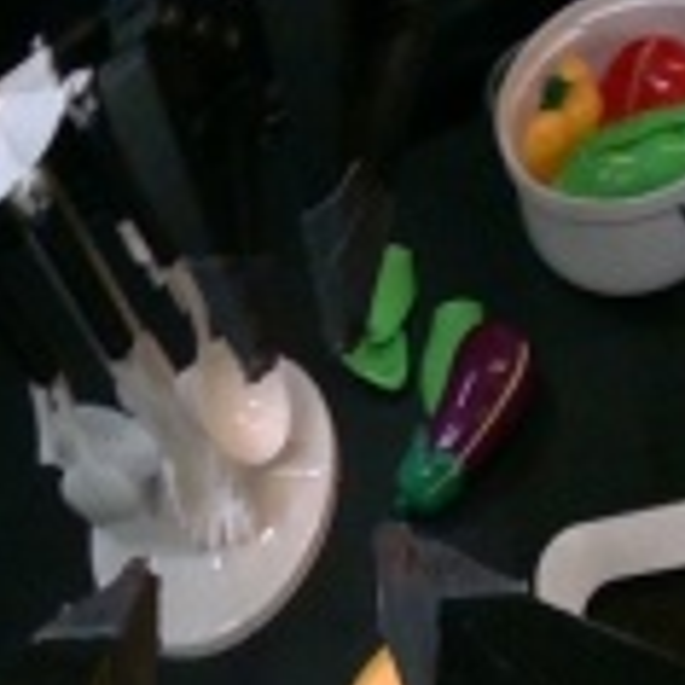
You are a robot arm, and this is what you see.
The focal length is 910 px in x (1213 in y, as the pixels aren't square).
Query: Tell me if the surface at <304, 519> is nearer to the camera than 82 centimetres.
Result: Yep
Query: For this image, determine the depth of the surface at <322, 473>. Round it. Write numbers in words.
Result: Forty-six centimetres
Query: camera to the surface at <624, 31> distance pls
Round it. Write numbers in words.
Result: Fifty centimetres
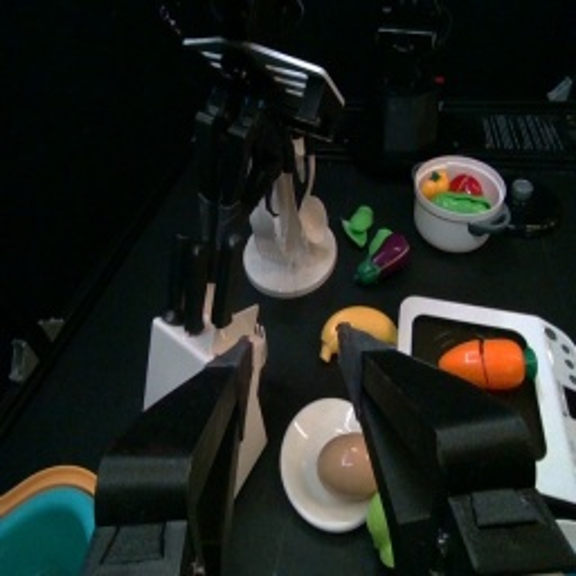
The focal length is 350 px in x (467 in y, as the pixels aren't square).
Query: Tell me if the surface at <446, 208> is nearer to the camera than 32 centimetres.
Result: Nope
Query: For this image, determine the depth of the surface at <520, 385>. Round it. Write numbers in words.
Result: Thirty-four centimetres
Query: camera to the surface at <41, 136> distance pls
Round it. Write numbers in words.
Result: Forty-three centimetres
